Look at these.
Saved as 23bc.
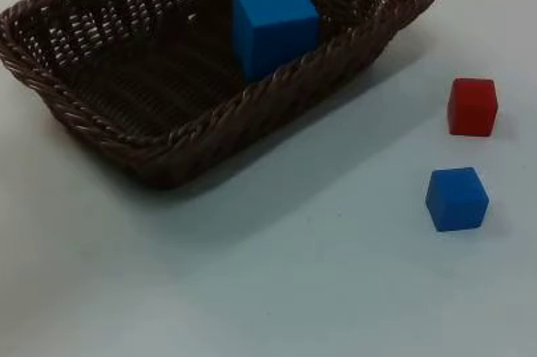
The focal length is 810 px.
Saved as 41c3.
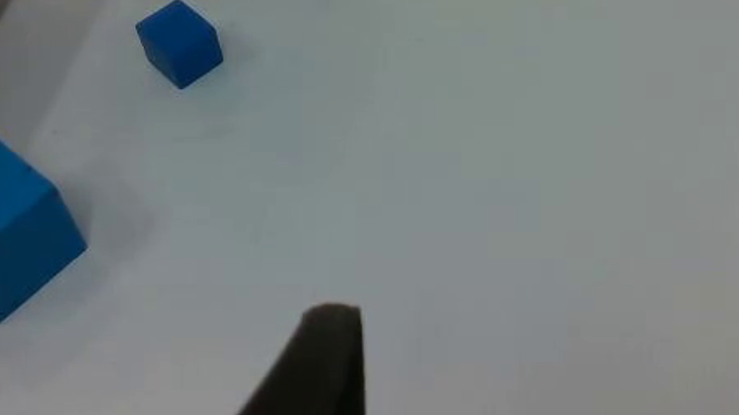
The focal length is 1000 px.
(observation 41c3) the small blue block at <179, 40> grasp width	3.6 centimeters
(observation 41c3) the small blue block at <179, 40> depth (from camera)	50.3 centimeters
